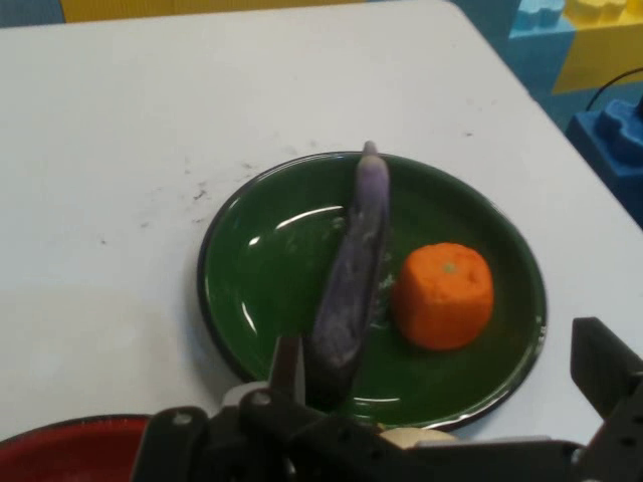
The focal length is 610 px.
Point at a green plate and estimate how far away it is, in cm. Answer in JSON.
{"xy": [271, 241], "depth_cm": 43.6}
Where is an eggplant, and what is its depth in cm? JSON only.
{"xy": [334, 346], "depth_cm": 34.3}
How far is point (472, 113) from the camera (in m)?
0.565
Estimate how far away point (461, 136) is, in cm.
54.1
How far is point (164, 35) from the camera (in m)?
0.601
